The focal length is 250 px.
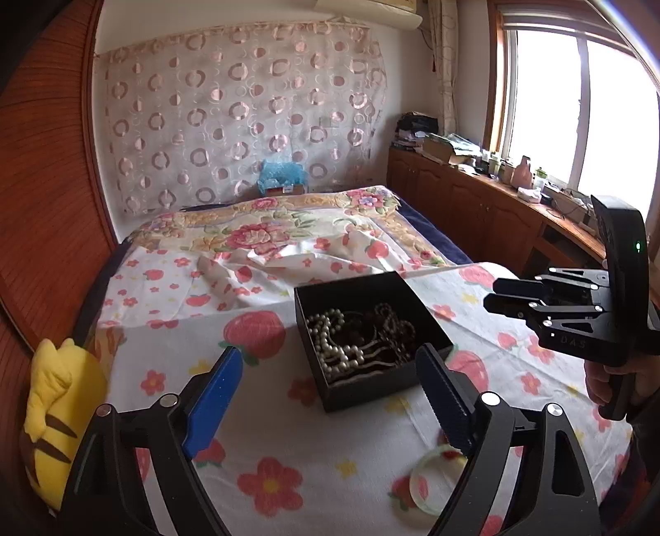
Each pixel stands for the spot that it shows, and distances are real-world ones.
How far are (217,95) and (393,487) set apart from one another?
208.8cm

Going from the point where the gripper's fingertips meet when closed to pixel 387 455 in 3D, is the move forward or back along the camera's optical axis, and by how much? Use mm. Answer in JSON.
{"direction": "forward", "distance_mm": 52}

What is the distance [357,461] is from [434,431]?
81mm

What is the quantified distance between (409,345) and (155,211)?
83.82 inches

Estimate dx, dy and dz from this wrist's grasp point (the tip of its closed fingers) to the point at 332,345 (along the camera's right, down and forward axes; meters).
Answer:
(0.004, 0.037, 0.142)

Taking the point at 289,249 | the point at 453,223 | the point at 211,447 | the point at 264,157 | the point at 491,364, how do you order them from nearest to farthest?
the point at 211,447, the point at 491,364, the point at 289,249, the point at 453,223, the point at 264,157

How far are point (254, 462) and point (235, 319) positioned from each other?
0.597 ft

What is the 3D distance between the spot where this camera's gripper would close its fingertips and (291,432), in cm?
12.9

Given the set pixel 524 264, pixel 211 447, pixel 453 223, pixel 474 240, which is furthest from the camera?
pixel 453 223

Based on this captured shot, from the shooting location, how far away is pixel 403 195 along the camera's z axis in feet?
6.67

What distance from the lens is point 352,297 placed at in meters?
0.30

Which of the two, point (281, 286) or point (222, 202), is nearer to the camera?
point (281, 286)

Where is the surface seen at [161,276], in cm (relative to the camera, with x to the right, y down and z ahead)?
(-58.0, -1.5, 73.9)

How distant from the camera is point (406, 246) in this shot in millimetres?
1012

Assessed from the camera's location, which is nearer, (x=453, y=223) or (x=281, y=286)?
(x=281, y=286)

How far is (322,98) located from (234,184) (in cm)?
97.1

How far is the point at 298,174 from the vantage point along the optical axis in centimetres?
185.5

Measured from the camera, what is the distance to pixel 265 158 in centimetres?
178.4

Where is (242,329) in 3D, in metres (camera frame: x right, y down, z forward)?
(-0.107, 0.060, 0.295)

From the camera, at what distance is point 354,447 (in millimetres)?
189

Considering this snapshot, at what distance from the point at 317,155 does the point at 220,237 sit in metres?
1.24

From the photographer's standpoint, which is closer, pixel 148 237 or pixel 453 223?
pixel 148 237

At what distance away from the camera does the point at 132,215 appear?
1561 millimetres

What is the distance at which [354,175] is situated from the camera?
6.628ft

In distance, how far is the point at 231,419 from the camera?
0.666 feet

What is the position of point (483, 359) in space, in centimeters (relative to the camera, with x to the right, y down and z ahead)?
(19.1, 9.9, 26.4)

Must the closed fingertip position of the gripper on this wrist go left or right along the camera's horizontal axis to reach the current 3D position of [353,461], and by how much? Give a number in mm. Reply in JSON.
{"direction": "right", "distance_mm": 21}
